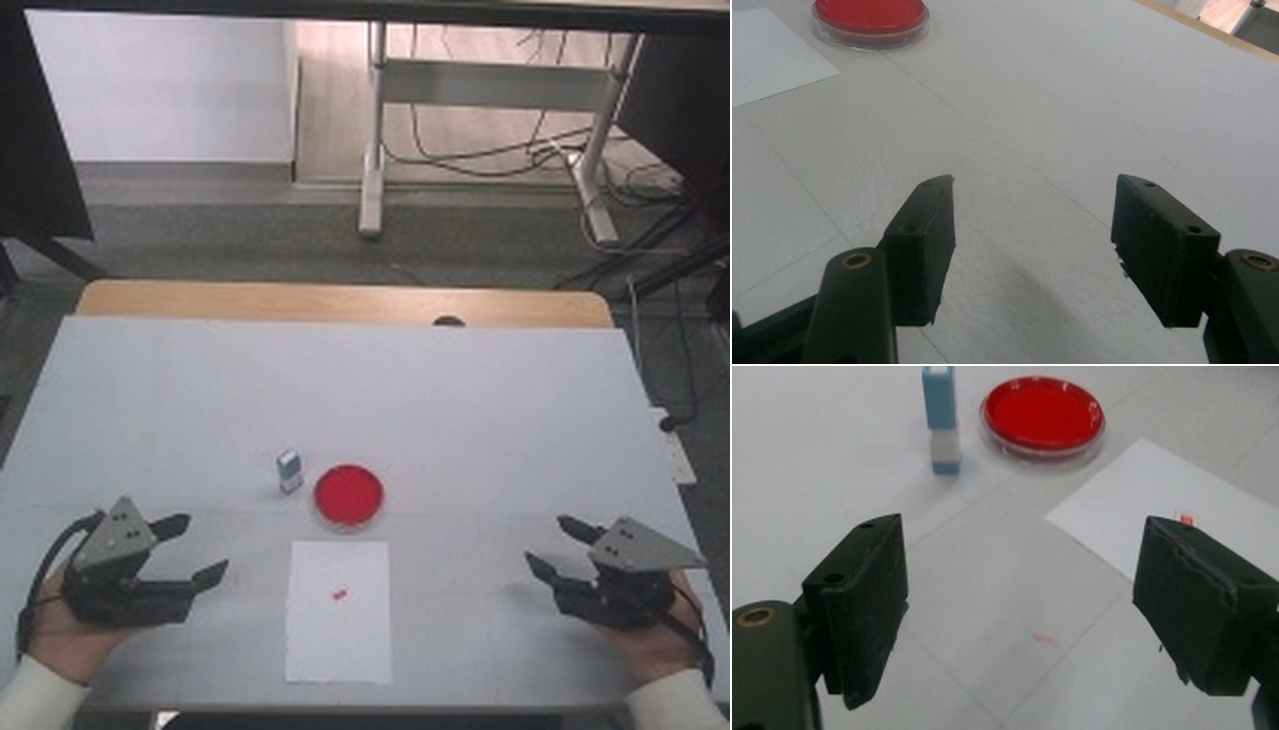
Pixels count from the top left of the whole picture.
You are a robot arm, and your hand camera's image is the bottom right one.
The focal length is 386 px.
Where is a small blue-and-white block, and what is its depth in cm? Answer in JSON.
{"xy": [940, 422], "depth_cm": 19.5}
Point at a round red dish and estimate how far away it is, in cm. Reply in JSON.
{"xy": [1043, 414], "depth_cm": 24.3}
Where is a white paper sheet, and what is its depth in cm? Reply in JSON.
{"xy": [1242, 533], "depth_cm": 20.9}
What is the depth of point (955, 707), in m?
0.148
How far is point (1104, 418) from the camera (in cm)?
24.2
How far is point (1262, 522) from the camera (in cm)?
21.4
